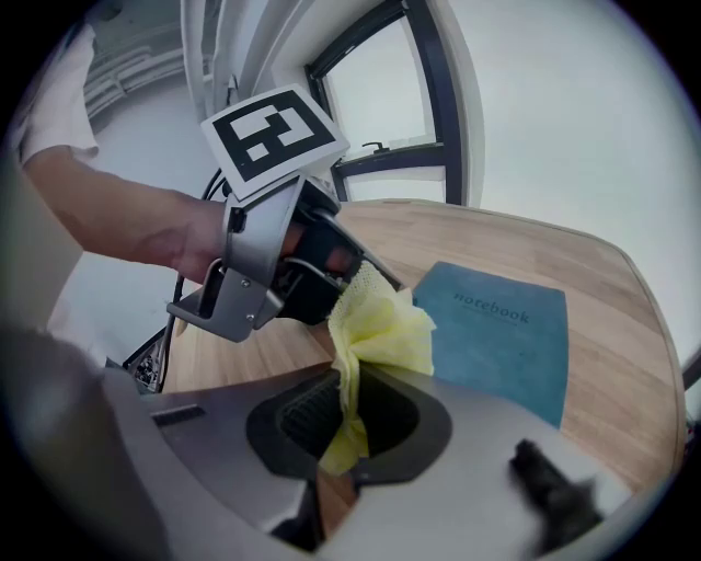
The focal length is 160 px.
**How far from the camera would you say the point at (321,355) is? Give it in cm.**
14.0 cm

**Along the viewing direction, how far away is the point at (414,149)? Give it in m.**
0.661 m

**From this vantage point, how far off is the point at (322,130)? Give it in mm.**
69 mm

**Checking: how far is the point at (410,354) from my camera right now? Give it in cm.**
10.3 cm

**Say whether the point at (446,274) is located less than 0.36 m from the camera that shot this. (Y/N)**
Y

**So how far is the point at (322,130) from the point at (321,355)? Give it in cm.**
16.3 cm

